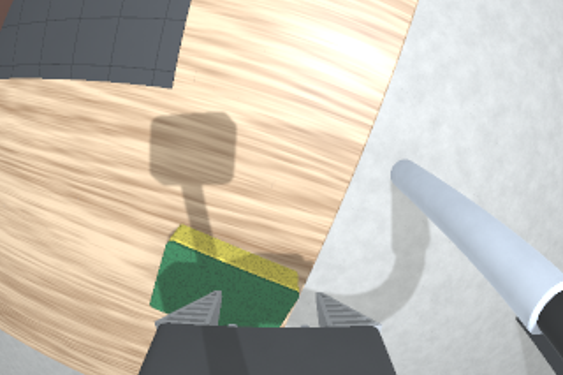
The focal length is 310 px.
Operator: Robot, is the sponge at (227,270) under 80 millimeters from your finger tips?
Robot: yep
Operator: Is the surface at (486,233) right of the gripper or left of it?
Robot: Right, that's it.
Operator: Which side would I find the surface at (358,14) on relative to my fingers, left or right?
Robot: Easy: right.
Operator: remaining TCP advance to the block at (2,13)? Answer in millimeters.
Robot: 73 millimeters in the pointing direction.
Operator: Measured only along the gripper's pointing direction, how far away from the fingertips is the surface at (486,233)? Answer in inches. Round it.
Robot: Close to 8 inches.
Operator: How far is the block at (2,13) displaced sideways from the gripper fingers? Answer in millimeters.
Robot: I'd say 261 millimeters left.
